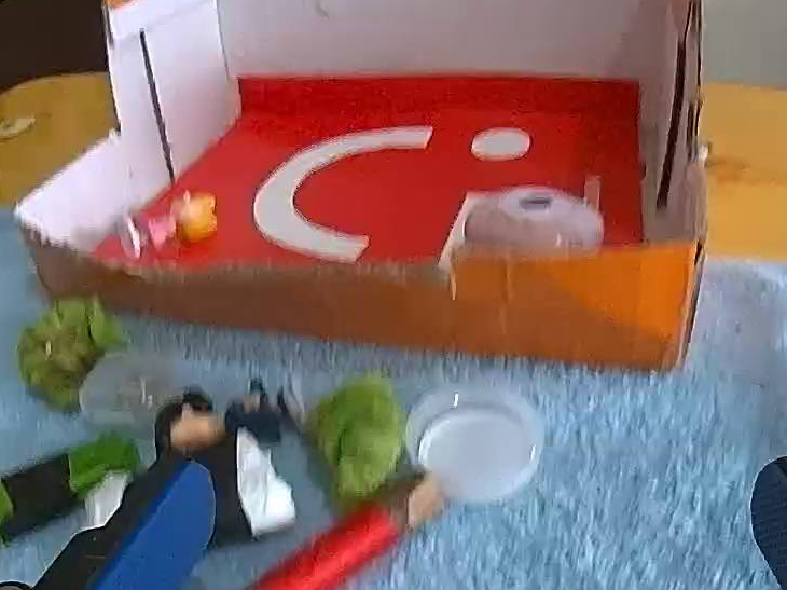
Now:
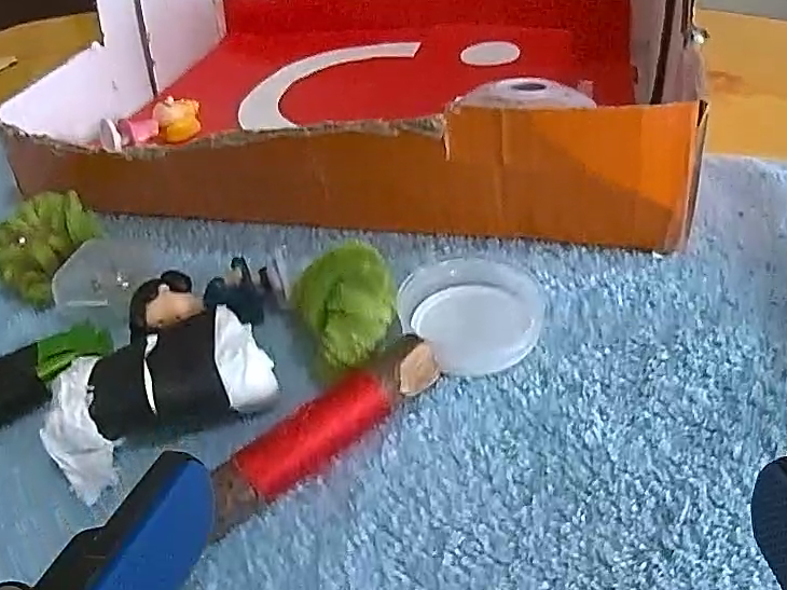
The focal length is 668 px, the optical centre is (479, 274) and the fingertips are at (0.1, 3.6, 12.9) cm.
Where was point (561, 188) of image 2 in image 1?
[563, 318]
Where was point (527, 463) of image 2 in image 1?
[523, 588]
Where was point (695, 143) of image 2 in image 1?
[693, 279]
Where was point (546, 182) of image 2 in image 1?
[548, 314]
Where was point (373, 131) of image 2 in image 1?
[381, 274]
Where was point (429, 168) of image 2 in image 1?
[437, 300]
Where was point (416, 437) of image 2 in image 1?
[422, 563]
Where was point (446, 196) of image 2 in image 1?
[454, 320]
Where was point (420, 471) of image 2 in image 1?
out of view
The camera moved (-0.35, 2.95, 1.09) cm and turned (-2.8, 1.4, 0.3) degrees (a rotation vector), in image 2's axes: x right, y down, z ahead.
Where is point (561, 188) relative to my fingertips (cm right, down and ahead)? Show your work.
Match in image 1: (563, 318)
Lens distortion: small
Without the rotation = (563, 318) rotated by (2.8, -1.4, -0.3) degrees = (546, 285)
Shift in y = 285 - 188 = 97 px
Pixels from centre = 285 - 274 = 11 px
Depth = (focal length * move down - pixels from centre * move ahead) / shift = (668 * 2.95 - 11 * 1.09) / 97 = (1970.6 - 11.99) / 97 = 1958.61 / 97 = 20.2 cm
Right of the camera = (x - centre x) * depth / focal length = (561 - 479) * 20.2 / 668 = 2.5 cm
Down from the camera = (y - centre y) * depth / focal length = (188 - 274) * 20.2 / 668 = -2.6 cm
From the fingertips = (right, down, depth) - fingertips = (2.5, -2.6, 20.2) - (0.1, 3.6, 12.9) = (2.4, -6.2, 7.3) cm
Is that point where the fingertips would close? no
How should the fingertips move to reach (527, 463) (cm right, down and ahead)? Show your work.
Match in image 1: (523, 588)
Lens distortion: too large to triangulate
Depth by eye: about 15.4 cm
Right of the camera: about 1.2 cm
Down from the camera: about 4.5 cm
From the fingertips = (right, down, depth) - fingertips = (1.2, 4.5, 15.4) - (0.1, 3.6, 12.9) = (1.1, 0.9, 2.5) cm
Is that point where the fingertips would close? no
